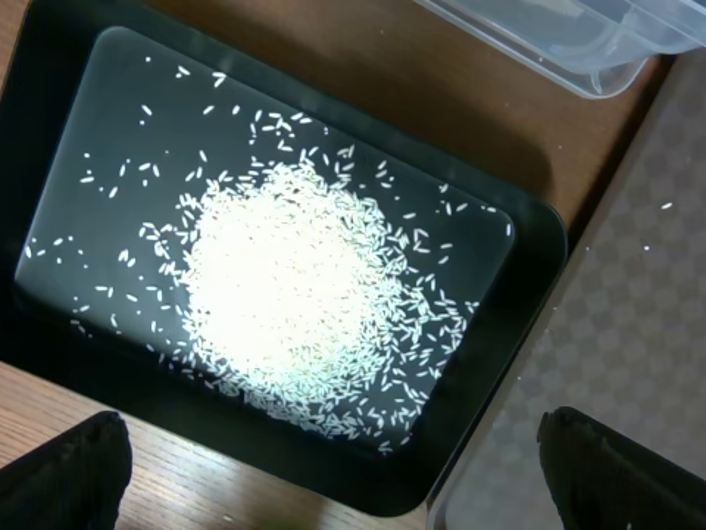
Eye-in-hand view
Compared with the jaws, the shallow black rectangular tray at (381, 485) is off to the right.
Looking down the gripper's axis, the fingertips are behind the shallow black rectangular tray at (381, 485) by 12.2cm.
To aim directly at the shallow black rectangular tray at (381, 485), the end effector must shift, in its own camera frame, down.
